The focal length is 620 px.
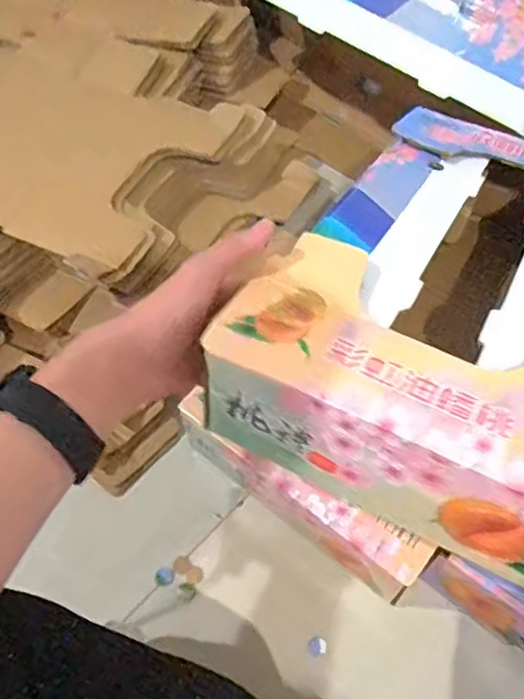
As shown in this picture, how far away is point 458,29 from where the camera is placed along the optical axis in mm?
670

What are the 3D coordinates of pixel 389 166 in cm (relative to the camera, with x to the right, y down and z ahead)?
(11.4, -16.3, 54.8)

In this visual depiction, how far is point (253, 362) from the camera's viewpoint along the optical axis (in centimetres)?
36.8

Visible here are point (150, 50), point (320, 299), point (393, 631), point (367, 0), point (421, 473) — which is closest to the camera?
point (421, 473)

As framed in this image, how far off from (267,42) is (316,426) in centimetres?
81.6

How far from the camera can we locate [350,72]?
37.30 inches

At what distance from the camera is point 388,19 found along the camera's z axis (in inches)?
27.66

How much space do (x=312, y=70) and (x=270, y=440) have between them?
2.398 ft

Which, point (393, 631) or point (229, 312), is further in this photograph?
point (393, 631)

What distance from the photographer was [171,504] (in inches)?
23.59

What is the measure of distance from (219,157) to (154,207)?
96 mm

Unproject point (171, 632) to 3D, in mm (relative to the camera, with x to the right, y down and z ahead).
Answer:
(-76, 240, 529)

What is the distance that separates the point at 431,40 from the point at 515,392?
19.79 inches

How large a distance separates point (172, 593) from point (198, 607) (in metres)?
0.026

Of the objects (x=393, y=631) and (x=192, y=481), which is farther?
(x=192, y=481)

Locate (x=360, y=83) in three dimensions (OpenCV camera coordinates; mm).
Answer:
(152, -410, 951)

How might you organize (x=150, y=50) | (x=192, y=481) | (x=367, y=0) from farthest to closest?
(x=150, y=50), (x=367, y=0), (x=192, y=481)

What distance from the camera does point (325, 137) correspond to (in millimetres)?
893

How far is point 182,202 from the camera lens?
0.710 m

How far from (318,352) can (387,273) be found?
10.5 cm

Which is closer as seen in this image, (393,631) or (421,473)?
(421,473)

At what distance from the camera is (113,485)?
1.967ft

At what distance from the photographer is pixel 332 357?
36.6 cm
